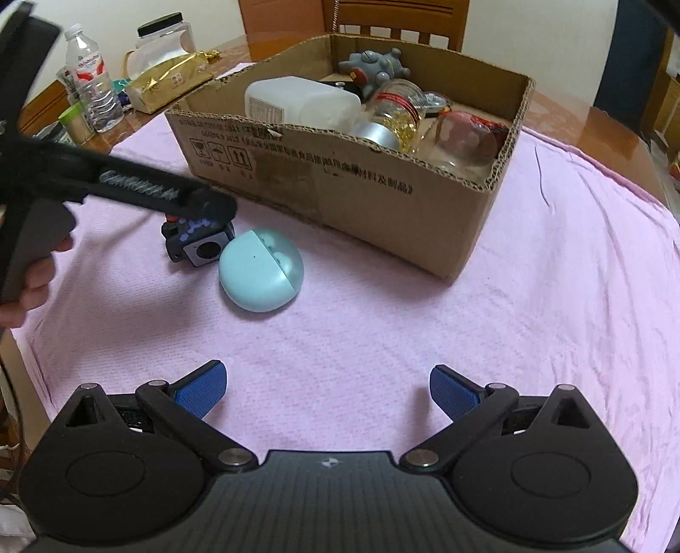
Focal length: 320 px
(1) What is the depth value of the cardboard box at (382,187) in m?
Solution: 0.153
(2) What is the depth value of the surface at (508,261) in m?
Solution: 0.191
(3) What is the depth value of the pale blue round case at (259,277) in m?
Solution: 0.177
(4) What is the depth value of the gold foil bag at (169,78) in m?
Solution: 0.365
